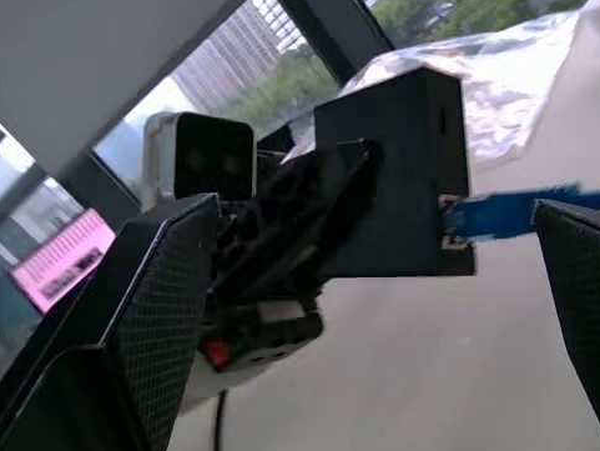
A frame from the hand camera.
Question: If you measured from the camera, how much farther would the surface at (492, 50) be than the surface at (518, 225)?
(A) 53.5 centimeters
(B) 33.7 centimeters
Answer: B

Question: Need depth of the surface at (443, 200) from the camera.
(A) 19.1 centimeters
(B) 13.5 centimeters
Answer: B

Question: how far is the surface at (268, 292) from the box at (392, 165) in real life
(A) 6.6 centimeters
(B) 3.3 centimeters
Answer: A

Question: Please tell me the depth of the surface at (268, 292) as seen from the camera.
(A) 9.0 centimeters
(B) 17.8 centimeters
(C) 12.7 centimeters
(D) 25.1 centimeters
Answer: B

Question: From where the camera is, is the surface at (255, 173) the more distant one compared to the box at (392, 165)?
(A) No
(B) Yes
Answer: B

